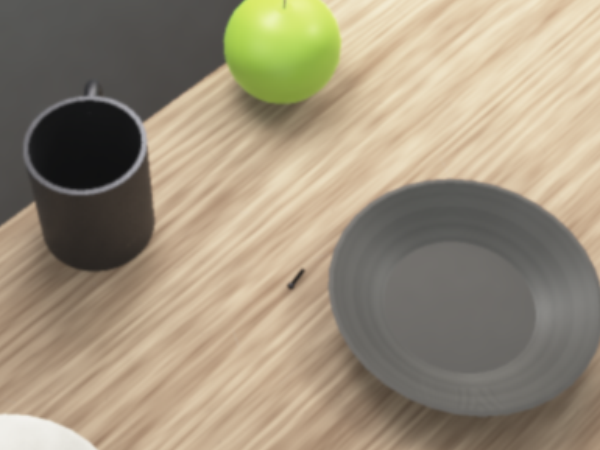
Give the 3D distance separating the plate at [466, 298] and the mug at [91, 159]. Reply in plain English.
About 25.8 centimeters.
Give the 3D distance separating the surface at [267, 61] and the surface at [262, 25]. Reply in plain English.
About 2.4 centimeters.
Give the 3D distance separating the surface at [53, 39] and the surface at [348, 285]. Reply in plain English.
About 43.2 centimeters.
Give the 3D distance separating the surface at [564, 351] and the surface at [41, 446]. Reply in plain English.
About 31.1 centimeters.
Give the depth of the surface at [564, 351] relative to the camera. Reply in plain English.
Depth: 71.3 centimeters.
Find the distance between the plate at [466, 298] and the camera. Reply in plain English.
74.3 centimeters or so.
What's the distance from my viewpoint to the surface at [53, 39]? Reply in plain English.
The depth is 101.8 centimeters.
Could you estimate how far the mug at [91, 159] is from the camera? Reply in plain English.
I'd say 76.3 centimeters.
